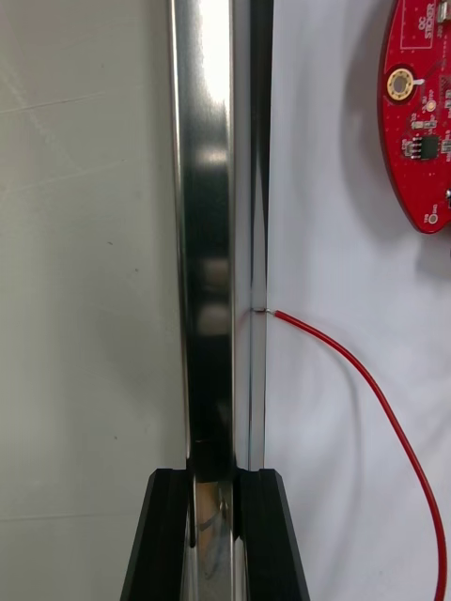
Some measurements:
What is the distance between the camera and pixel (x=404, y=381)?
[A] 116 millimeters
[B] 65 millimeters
A

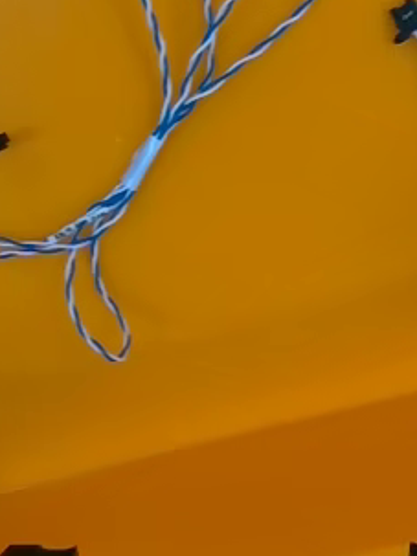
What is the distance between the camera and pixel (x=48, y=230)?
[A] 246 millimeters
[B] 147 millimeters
A

